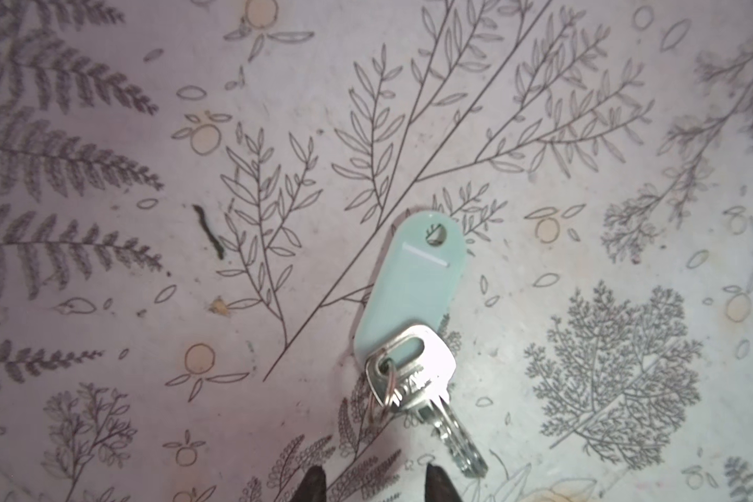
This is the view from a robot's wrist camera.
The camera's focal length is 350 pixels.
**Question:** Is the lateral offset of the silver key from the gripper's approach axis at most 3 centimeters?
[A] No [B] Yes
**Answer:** [B] Yes

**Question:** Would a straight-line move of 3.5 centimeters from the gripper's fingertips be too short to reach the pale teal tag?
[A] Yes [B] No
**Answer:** [A] Yes

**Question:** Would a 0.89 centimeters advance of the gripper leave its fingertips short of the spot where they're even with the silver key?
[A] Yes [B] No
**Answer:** [A] Yes

